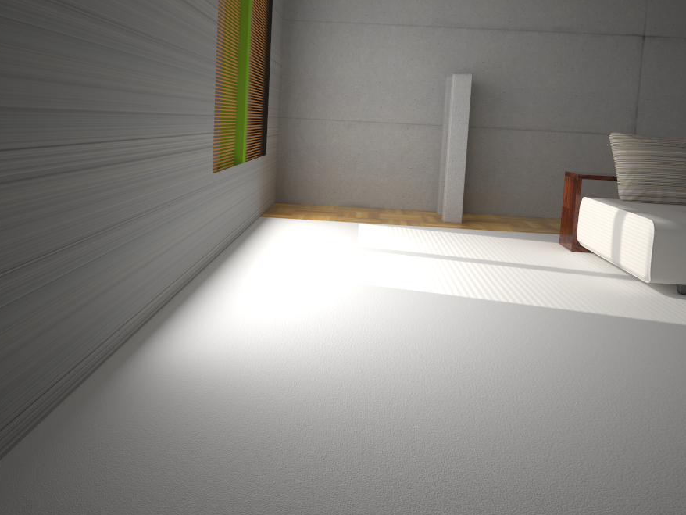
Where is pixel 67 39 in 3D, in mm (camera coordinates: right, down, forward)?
(-979, -772, 2368)

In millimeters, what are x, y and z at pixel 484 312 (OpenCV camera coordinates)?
(845, 323, 4220)

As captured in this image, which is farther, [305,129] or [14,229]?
[305,129]

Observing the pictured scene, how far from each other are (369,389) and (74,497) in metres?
1.27

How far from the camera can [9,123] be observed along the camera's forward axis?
2.03 metres

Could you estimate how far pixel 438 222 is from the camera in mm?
7868

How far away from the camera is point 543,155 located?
865cm

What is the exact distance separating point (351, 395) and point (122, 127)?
1519 mm

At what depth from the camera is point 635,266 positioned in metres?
5.06

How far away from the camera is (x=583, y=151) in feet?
28.3

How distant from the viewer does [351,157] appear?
873 centimetres

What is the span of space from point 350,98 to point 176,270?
5027 mm

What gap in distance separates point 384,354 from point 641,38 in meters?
6.82

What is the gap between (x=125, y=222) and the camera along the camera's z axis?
10.4 feet

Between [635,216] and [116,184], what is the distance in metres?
3.80

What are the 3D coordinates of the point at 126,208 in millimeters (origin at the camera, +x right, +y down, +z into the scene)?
(-998, -226, 3149)

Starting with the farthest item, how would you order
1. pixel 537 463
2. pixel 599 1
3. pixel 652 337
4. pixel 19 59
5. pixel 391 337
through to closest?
pixel 599 1, pixel 652 337, pixel 391 337, pixel 537 463, pixel 19 59

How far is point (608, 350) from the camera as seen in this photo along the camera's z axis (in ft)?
11.9

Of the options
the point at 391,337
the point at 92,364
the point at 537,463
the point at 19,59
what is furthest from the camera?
the point at 391,337

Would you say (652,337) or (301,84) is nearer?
(652,337)

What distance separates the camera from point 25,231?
7.23 ft

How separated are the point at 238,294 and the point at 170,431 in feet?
6.18

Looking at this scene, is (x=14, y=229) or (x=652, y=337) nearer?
(x=14, y=229)
